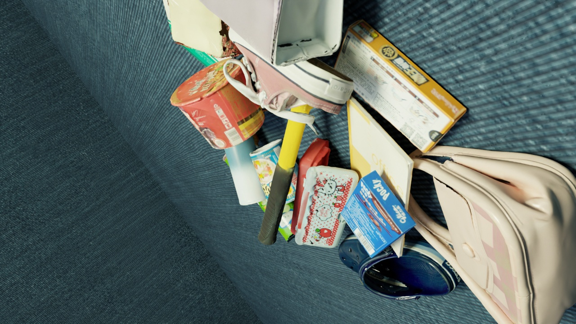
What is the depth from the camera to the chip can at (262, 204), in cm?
91.3
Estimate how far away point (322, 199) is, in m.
0.651
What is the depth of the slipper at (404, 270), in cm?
68.1
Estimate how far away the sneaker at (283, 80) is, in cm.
51.2
